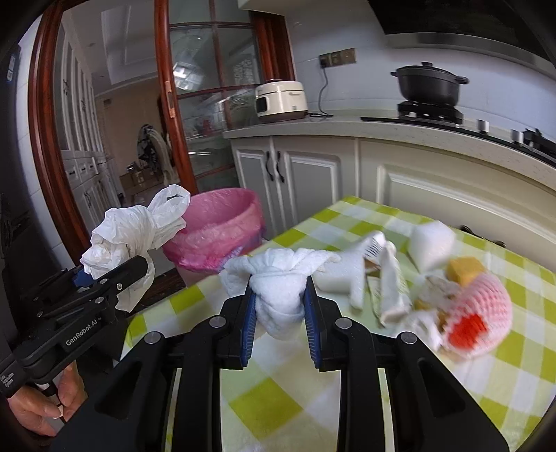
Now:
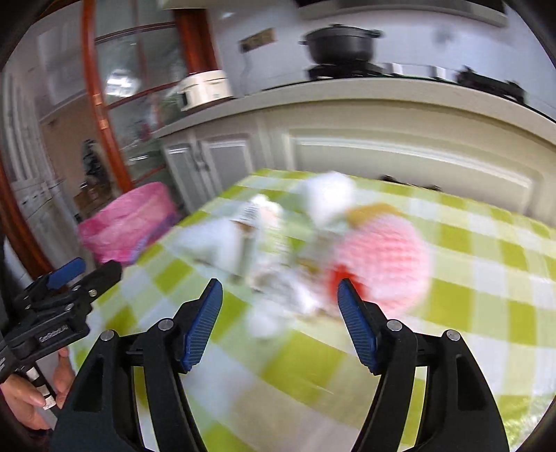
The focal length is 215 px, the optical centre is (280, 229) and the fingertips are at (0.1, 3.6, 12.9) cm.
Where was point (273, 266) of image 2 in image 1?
[406, 306]
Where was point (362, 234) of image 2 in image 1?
[480, 289]
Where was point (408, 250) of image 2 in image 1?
[507, 306]
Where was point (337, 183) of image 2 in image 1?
[445, 235]
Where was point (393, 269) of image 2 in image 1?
[499, 318]
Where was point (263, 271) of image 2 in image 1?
[402, 310]
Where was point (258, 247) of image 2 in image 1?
[395, 287]
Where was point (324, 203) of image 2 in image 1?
[432, 251]
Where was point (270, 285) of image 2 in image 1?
[406, 323]
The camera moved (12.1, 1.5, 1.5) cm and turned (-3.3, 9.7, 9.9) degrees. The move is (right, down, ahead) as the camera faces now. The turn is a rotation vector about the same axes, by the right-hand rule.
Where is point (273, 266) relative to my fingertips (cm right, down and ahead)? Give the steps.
Same point in image 1: (406, 306)
Lens distortion: too large to triangulate
Depth ≈ 20.9 cm
Right of the camera = (x - centre x) × depth / focal length = (273 - 280) × 20.9 / 215 = -0.7 cm
Down from the camera = (y - centre y) × depth / focal length = (266 - 229) × 20.9 / 215 = 3.6 cm
Offset = (right, down, depth) - fingertips = (-0.7, 3.6, 20.9) - (0.1, 3.6, 12.9) = (-0.8, 0.0, 8.0) cm
Between the fingers? no
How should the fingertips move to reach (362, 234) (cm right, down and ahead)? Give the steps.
Same point in image 1: (480, 289)
Lens distortion: too large to triangulate
Depth ≈ 15.2 cm
Right of the camera ≈ 6.1 cm
Down from the camera ≈ 0.4 cm
Offset = (right, down, depth) - fingertips = (6.1, 0.4, 15.2) - (0.1, 3.6, 12.9) = (6.0, -3.2, 2.3) cm
Between the fingers? no
